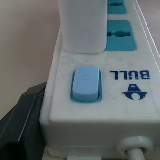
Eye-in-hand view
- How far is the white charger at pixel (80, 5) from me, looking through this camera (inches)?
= 3.3
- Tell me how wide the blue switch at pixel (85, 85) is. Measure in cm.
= 1.2
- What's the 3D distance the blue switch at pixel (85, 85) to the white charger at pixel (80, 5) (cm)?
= 3.5
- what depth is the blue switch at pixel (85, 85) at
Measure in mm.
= 80
